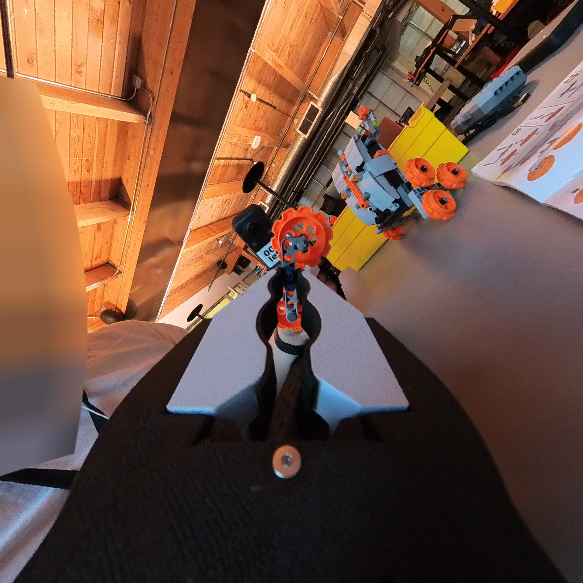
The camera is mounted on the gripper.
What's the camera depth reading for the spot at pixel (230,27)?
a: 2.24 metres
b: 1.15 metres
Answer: a: 2.24 metres
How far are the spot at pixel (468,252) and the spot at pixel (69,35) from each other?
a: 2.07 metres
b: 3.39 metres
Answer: b: 3.39 metres
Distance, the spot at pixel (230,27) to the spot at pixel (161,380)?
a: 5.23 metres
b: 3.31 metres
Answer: b: 3.31 metres
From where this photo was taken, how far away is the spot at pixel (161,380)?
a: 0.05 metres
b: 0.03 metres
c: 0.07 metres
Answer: c: 0.07 metres
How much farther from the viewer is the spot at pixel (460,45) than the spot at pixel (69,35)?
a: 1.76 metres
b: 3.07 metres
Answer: a: 1.76 metres
